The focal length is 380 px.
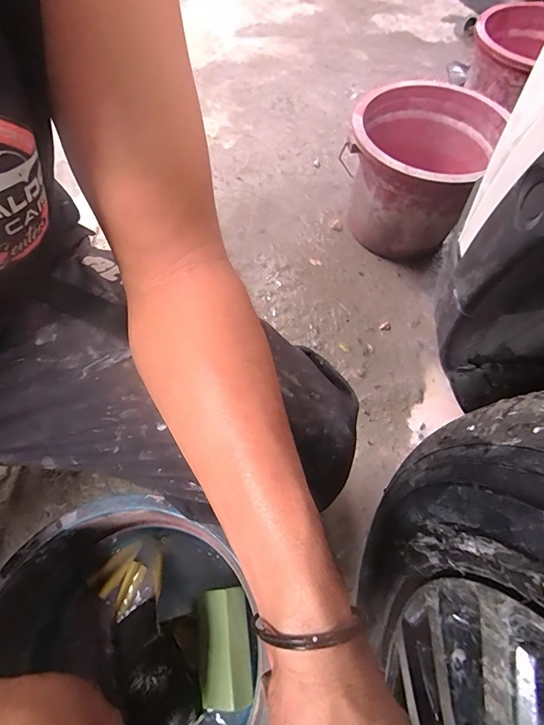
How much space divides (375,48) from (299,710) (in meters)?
1.431

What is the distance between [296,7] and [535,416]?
1.525 metres

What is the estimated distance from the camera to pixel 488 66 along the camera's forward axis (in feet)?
2.523

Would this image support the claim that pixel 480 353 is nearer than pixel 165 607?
Yes

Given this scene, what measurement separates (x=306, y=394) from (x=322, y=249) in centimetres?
56.0

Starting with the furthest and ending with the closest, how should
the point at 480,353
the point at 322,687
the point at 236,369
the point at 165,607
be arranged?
the point at 165,607, the point at 480,353, the point at 236,369, the point at 322,687

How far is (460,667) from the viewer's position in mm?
250

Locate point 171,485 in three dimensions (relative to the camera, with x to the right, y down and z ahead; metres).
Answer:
(-0.083, 0.100, 0.313)

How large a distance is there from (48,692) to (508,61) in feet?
3.496

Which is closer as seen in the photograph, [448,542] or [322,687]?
[322,687]

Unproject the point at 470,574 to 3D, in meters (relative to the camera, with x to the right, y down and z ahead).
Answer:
(0.120, 0.129, 0.237)

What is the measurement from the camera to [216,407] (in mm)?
229

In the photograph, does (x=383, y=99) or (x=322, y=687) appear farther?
(x=383, y=99)

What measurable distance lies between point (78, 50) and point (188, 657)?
498 millimetres

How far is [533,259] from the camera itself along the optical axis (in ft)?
0.612

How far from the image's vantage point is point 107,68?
16.7 cm

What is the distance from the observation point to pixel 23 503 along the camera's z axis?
563mm

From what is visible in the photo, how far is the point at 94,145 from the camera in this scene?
191mm

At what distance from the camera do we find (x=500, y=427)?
0.203 m

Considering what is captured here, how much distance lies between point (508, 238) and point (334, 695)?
23.5cm

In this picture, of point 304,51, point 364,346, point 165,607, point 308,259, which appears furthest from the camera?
point 304,51

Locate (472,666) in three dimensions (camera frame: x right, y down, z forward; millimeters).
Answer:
(126, 191, 248)

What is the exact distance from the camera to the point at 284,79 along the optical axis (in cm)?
102.2
